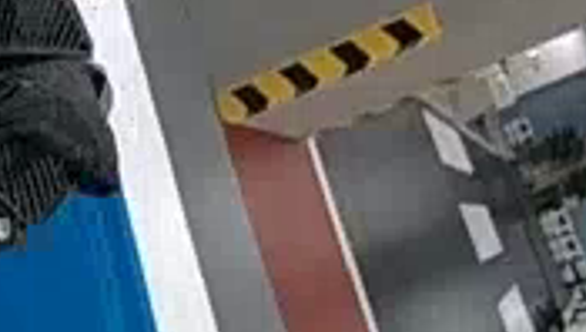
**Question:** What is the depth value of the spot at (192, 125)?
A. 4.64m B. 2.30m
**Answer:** B

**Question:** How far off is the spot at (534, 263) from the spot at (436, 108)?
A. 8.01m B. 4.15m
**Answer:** B

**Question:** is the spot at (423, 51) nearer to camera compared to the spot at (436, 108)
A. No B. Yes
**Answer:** B

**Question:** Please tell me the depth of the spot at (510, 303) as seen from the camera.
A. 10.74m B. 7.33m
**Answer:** B

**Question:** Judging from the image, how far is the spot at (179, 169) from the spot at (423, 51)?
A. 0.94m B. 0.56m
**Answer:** A

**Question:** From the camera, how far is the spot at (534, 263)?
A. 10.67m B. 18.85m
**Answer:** A

